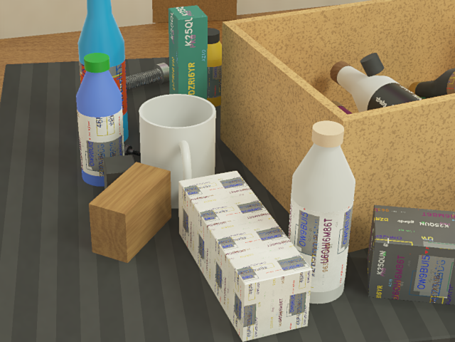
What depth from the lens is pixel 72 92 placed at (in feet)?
4.34

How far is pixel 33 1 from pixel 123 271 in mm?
3115

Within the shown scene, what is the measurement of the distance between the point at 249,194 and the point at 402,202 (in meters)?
0.17

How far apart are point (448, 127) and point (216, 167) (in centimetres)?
31.9

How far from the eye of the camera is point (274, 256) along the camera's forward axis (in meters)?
0.85

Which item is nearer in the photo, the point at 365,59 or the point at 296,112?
the point at 296,112

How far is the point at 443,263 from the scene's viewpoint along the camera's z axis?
0.88 metres

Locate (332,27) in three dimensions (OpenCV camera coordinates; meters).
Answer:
(0.142, -0.194, 1.180)

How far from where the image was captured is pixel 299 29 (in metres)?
1.16

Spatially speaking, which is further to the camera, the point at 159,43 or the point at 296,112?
the point at 159,43

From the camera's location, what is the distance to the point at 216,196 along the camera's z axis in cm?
94.3

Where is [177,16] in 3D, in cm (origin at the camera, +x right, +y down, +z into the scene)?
(-6.1, -18.9, 106.7)

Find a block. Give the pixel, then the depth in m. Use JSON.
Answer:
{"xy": [130, 211], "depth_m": 0.932}

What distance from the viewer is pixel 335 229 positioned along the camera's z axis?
0.86m

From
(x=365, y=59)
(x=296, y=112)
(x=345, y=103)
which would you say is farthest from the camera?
(x=345, y=103)

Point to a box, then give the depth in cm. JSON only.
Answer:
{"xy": [244, 256], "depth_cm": 85.0}

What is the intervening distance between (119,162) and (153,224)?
0.312ft

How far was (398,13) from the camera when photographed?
121.7cm

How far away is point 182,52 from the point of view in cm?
108.1
